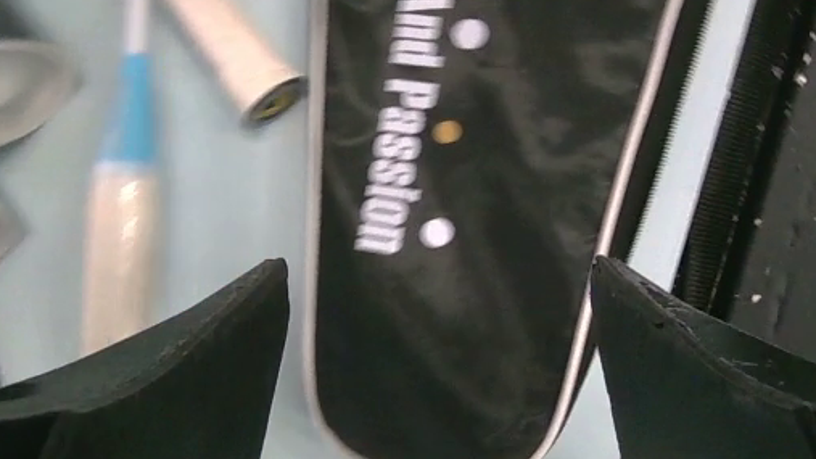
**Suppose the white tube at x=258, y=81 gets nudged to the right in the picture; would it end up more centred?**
yes

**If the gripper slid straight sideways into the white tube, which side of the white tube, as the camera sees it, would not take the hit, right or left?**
left

